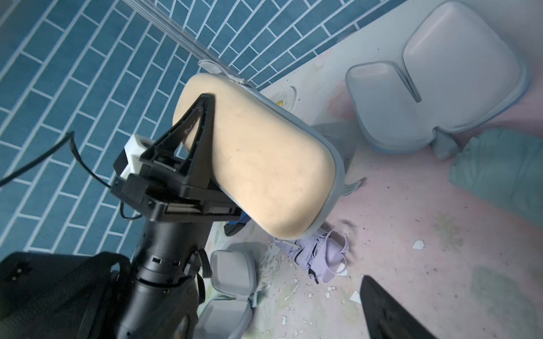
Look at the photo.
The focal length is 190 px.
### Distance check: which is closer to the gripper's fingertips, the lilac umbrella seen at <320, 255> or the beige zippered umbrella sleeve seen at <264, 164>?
beige zippered umbrella sleeve

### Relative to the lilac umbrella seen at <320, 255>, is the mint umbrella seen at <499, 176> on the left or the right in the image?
right

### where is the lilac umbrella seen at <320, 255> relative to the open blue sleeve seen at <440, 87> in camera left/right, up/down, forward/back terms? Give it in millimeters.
left 158, down 214 and forward 11

